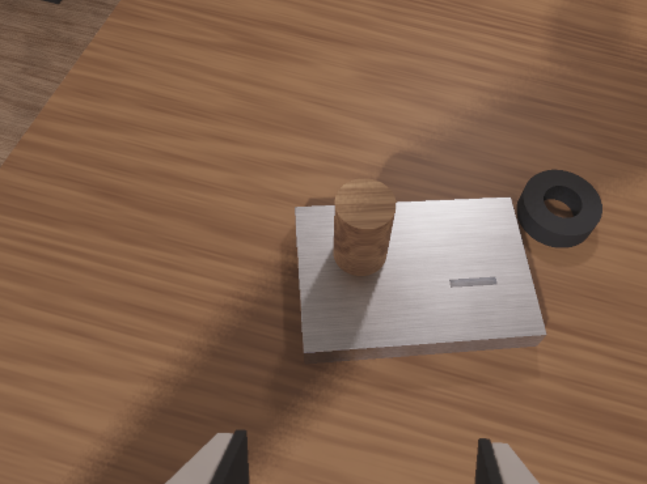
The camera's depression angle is 58°.
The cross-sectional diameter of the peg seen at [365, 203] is 4.0 cm.
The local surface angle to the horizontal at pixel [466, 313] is 0°.
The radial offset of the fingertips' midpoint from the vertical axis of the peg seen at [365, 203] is 20.6 cm.
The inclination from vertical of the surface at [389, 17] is 90°.
